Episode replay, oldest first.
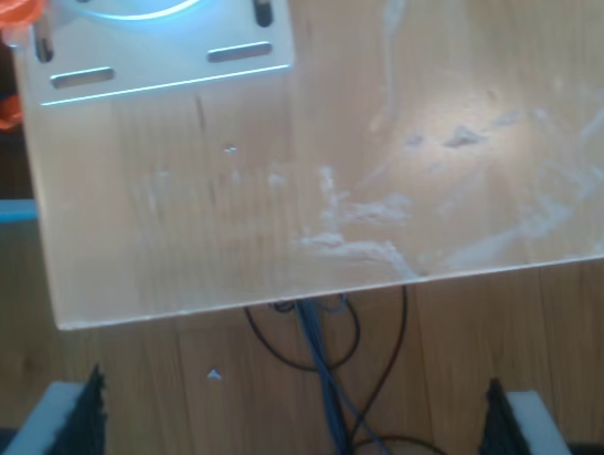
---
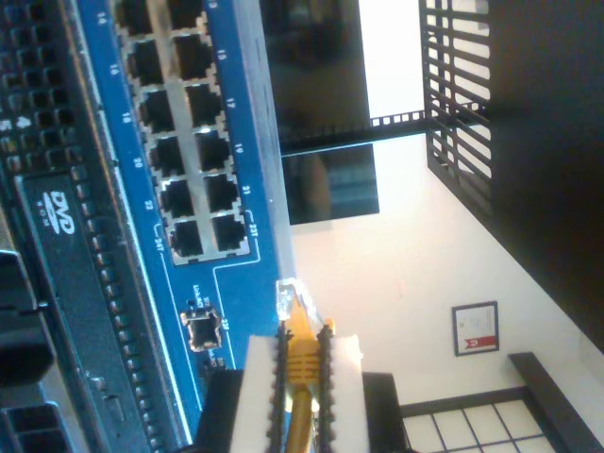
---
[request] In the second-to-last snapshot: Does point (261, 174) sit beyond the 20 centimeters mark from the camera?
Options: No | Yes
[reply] Yes
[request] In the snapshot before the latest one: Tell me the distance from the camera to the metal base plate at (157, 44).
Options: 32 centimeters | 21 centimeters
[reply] 32 centimeters
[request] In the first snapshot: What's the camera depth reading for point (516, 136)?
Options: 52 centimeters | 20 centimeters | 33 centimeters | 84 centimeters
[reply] 33 centimeters
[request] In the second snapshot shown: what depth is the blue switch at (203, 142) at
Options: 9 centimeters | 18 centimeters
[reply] 18 centimeters
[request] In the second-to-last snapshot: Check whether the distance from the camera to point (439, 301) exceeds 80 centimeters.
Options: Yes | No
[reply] Yes
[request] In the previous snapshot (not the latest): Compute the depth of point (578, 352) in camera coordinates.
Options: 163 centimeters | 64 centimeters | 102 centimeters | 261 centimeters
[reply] 102 centimeters
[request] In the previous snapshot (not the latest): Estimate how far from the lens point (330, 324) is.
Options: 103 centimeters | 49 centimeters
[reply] 103 centimeters
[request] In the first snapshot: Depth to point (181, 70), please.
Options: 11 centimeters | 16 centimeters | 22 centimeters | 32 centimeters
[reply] 32 centimeters
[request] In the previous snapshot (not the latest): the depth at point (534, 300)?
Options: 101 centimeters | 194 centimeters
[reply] 101 centimeters
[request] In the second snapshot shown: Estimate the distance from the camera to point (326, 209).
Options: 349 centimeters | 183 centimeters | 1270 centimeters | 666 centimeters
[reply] 349 centimeters
